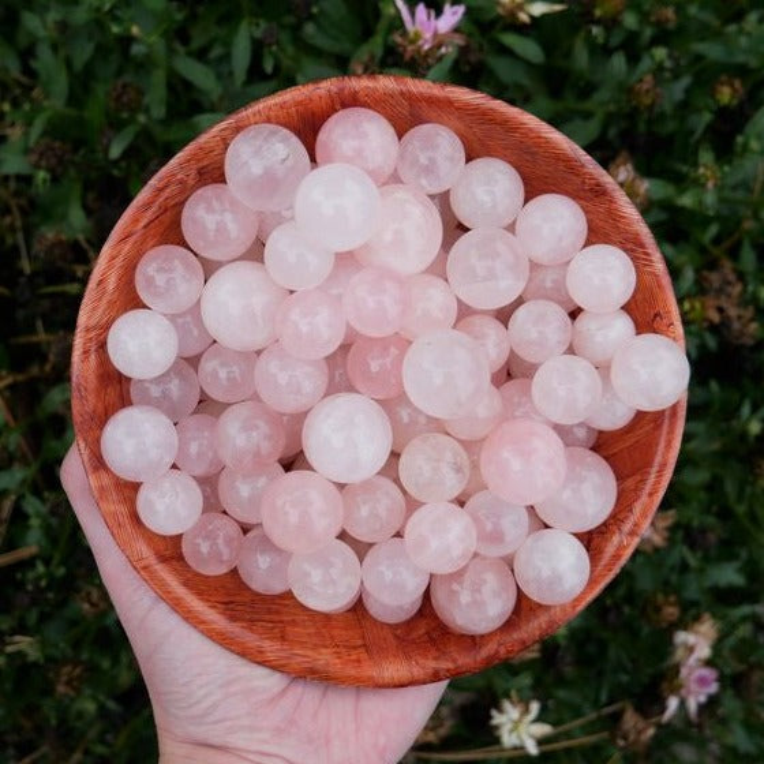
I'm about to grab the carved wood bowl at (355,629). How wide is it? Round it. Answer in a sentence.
It measures about 17 cm.
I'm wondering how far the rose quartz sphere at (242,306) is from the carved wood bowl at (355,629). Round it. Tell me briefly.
Best guess: 9 cm.
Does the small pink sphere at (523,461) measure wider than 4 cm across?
Nope.
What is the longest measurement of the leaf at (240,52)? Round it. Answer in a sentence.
It comes to about 2 cm.
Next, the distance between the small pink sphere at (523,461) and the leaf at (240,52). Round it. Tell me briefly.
Looks like 18 cm.
